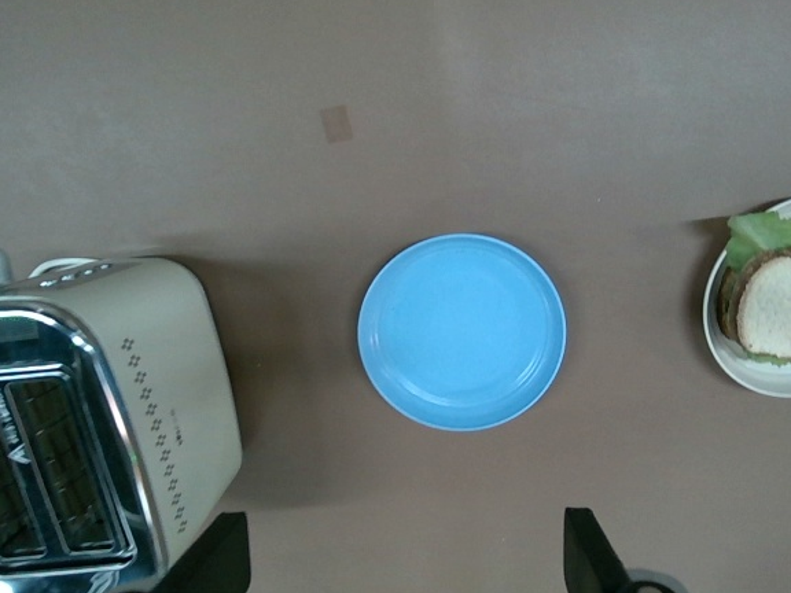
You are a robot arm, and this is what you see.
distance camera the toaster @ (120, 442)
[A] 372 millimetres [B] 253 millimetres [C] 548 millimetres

A

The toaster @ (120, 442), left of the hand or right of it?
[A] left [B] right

A

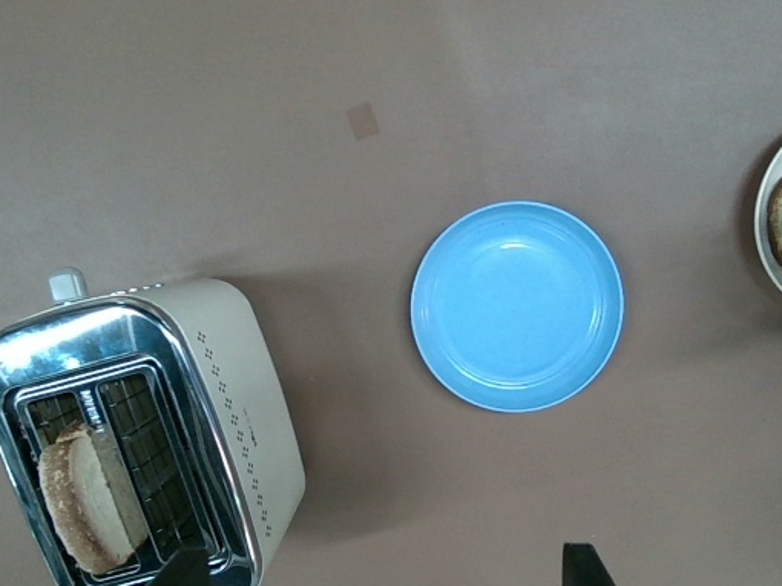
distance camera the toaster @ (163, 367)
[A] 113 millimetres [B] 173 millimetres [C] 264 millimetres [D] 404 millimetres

D

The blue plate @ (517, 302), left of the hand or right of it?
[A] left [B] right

B

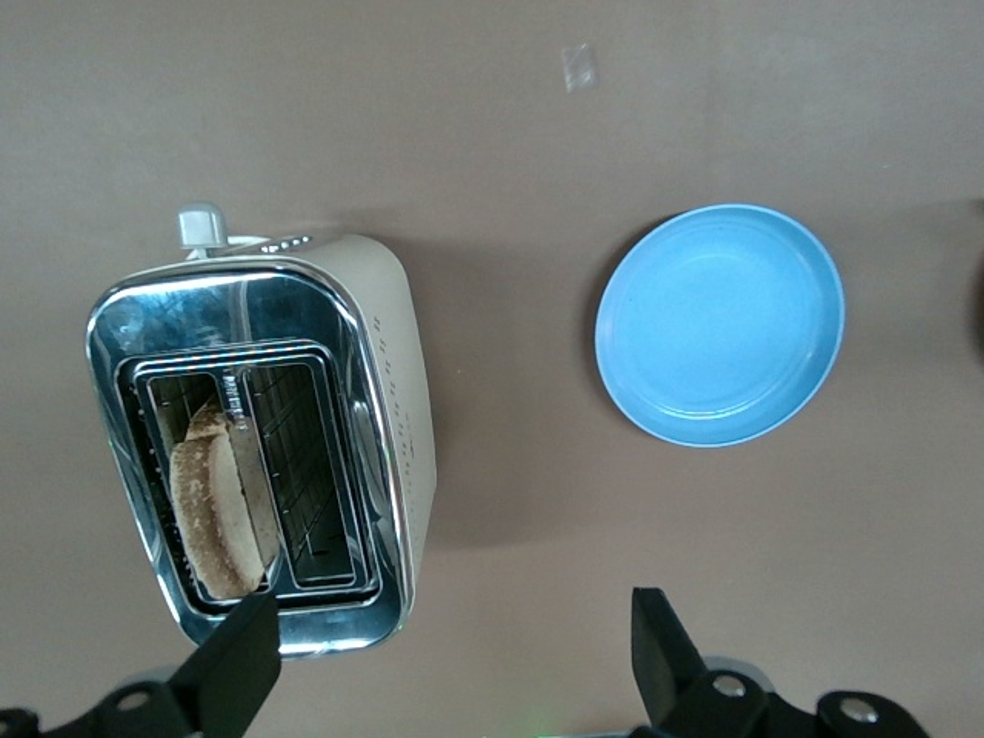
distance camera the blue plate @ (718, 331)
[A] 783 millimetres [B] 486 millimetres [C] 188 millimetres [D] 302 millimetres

B

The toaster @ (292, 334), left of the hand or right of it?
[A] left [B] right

A

